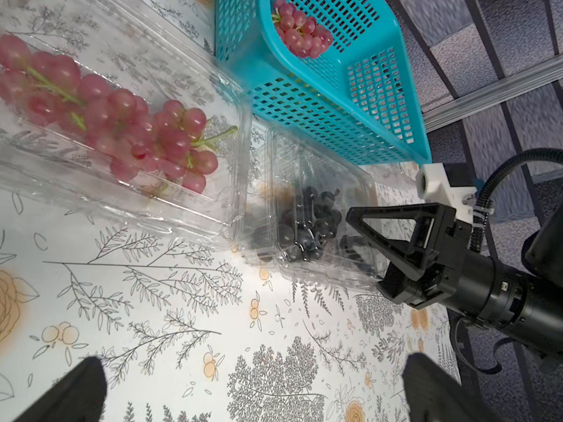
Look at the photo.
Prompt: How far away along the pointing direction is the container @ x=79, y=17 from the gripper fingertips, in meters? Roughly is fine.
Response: About 0.21m

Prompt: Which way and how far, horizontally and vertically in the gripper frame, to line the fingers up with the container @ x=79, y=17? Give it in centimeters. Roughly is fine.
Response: 13cm to the left / 9cm up

